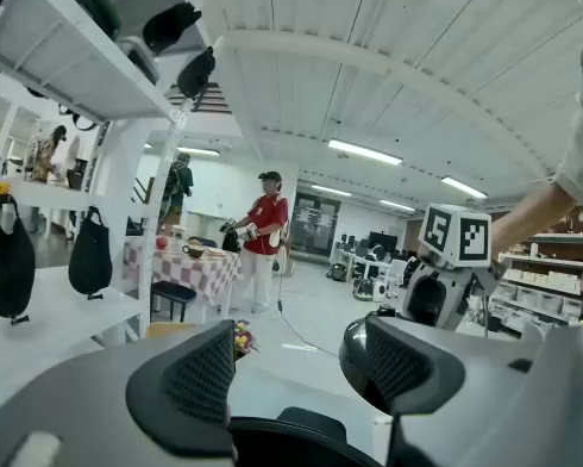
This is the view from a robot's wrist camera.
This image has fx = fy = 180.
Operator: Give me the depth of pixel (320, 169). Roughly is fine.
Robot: approximately 454cm
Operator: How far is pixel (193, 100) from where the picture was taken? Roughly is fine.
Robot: approximately 68cm
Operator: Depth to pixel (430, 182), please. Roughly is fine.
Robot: approximately 342cm
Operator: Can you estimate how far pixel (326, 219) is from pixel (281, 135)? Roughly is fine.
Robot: approximately 228cm
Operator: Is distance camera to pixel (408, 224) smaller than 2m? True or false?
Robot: false
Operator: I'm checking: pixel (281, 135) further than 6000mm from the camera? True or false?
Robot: false
